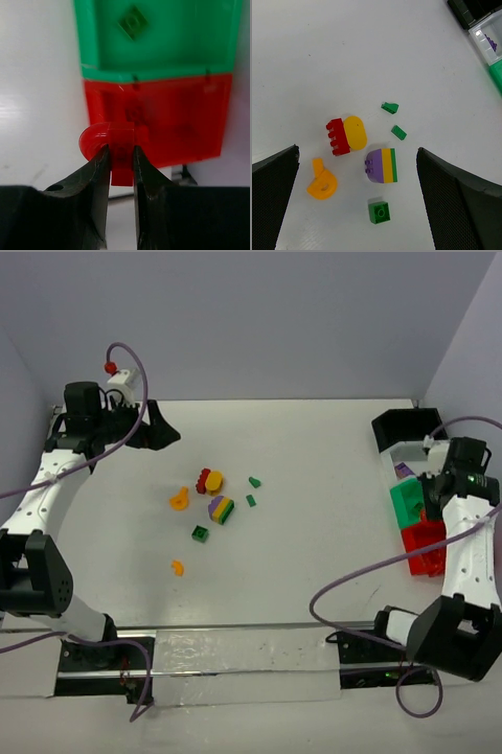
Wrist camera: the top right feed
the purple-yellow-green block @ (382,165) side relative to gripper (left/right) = right
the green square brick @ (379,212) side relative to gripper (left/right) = right
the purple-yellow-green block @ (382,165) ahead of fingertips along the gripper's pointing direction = 10.3 cm
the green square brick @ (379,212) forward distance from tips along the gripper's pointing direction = 3.4 cm
